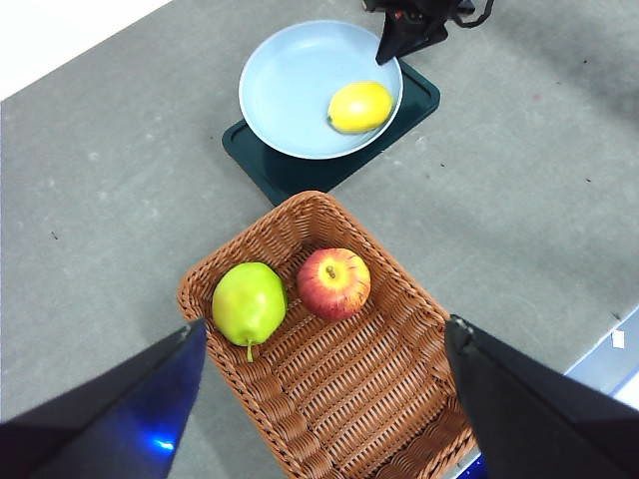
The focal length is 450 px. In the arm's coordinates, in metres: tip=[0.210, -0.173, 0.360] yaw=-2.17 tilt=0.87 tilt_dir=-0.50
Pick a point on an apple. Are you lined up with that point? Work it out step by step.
Apple: pixel (334, 282)
Where the gripper would land if lowered straight down: (372, 442)
Offset right in the picture: about -0.026 m
Offset up in the picture: about 0.134 m
Picture right, in the arm's axes = (cos(yaw), sin(yaw)) = (cos(-2.17), sin(-2.17)) = (-0.564, -0.826)
Picture up, in the arm's axes = (-sin(yaw), cos(yaw)) = (0.826, -0.564)
Move = offset right * picture right + offset up * picture up = -0.026 * (-0.564, -0.826) + 0.134 * (0.826, -0.564) = (0.125, -0.054) m
New position = tip + move = (0.210, -0.173) + (0.125, -0.054) = (0.335, -0.227) m
Length of the move = sqrt(0.125^2 + (-0.054)^2) = 0.136 m
Lined up (within 0.02 m)? 0.136 >= 0.02, so no
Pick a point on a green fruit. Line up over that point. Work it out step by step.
Green fruit: pixel (248, 302)
Where the gripper would land if lowered straight down: (372, 442)
Offset right in the picture: about -0.110 m
Offset up in the picture: about 0.116 m
Picture right, in the arm's axes = (cos(yaw), sin(yaw)) = (cos(-2.17), sin(-2.17)) = (-0.564, -0.826)
Picture up, in the arm's axes = (-sin(yaw), cos(yaw)) = (0.826, -0.564)
Move = offset right * picture right + offset up * picture up = -0.110 * (-0.564, -0.826) + 0.116 * (0.826, -0.564) = (0.158, 0.025) m
New position = tip + move = (0.210, -0.173) + (0.158, 0.025) = (0.368, -0.148) m
Length of the move = sqrt(0.158^2 + 0.025^2) = 0.160 m
Lined up before the move (within 0.02 m)? 0.160 >= 0.02, so no
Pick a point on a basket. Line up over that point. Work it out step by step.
Basket: pixel (399, 330)
Where the gripper would land if lowered straight down: (372, 442)
Offset right in the picture: about 0.035 m
Offset up in the picture: about 0.105 m
Picture right, in the arm's axes = (cos(yaw), sin(yaw)) = (cos(-2.17), sin(-2.17)) = (-0.564, -0.826)
Picture up, in the arm's axes = (-sin(yaw), cos(yaw)) = (0.826, -0.564)
Move = offset right * picture right + offset up * picture up = 0.035 * (-0.564, -0.826) + 0.105 * (0.826, -0.564) = (0.067, -0.088) m
New position = tip + move = (0.210, -0.173) + (0.067, -0.088) = (0.277, -0.261) m
Length of the move = sqrt(0.067^2 + (-0.088)^2) = 0.111 m
Lined up before the move (within 0.02 m)? 0.111 >= 0.02, so no
